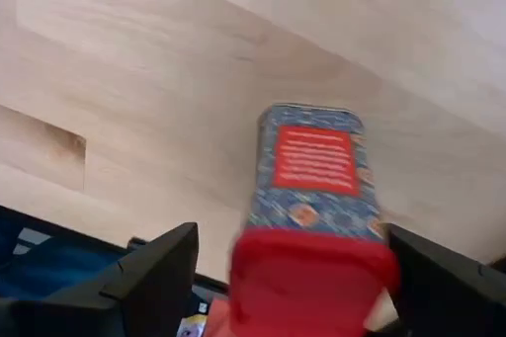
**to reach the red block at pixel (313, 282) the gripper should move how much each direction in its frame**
Right by 0.6 cm, down by 0.5 cm, back by 2.0 cm.

